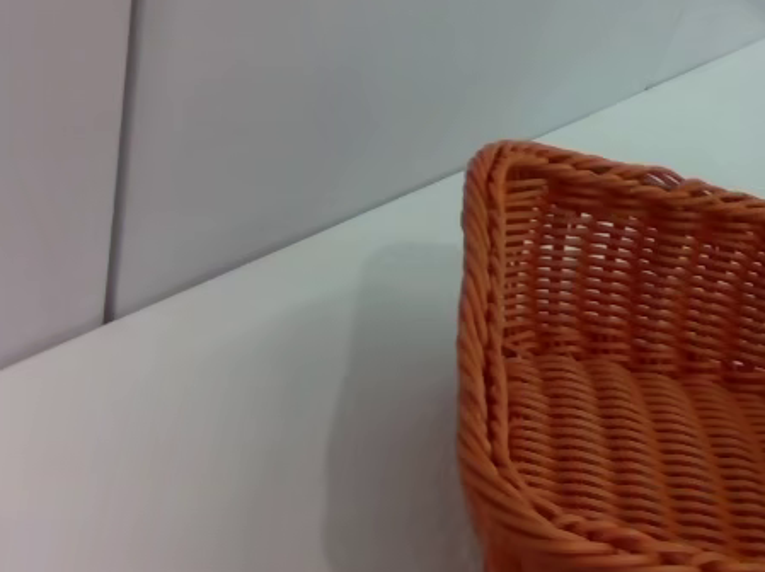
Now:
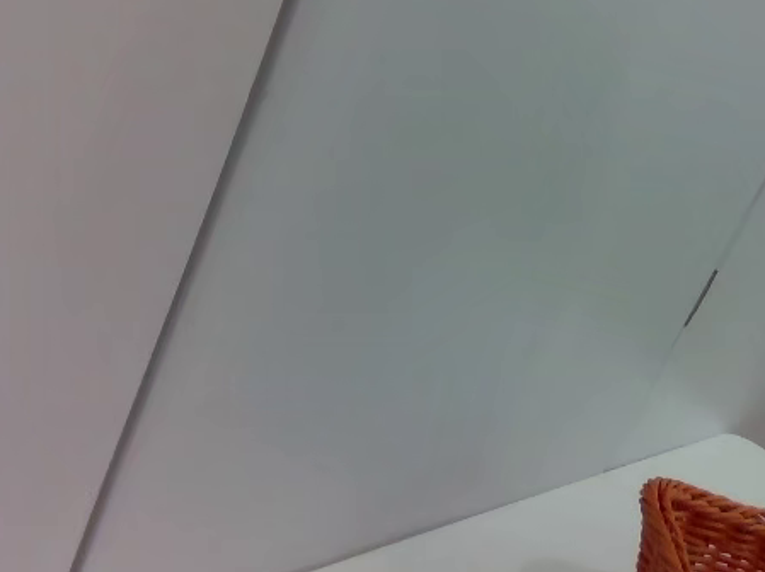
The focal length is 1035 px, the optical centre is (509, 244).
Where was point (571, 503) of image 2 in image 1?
[612, 122]
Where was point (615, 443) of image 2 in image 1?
[654, 58]
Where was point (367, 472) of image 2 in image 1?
[391, 113]
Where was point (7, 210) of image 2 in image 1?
out of view
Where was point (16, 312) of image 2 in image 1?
out of view
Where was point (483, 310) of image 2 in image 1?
out of view
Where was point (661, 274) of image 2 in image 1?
out of view
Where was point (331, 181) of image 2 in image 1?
out of view
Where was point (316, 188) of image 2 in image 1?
out of view
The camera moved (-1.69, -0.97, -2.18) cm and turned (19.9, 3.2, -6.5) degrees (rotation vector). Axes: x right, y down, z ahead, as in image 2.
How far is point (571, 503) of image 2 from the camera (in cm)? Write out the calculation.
Match in image 1: (612, 122)
Lens distortion: small
Without the rotation = (612, 122) rotated by (-19.9, -3.2, 6.5) degrees = (548, 495)
Shift in x = 548 − 571 = -23 px
Pixels from centre = 548 − 509 = 39 px
Depth = (focal length × move right − pixels from centre × move ahead) / shift = (1035 × (-1.69) − 39 × (-2.18)) / (-23) = (-1749.15 − (-85.02)) / (-23) = -1664.13 / (-23) = 72.4 cm
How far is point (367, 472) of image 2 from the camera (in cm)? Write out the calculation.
Match in image 1: (391, 113)
Lens distortion: small
Without the rotation = (391, 113) rotated by (-19.9, -3.2, 6.5) degrees = (325, 460)
Shift in x = 325 − 367 = -42 px
Pixels from centre = 325 − 509 = -184 px
Depth = (focal length × move right − pixels from centre × move ahead) / shift = (1035 × (-1.69) − (-184) × (-2.18)) / (-42) = (-1749.15 − 401.12) / (-42) = -2150.27 / (-42) = 51.2 cm
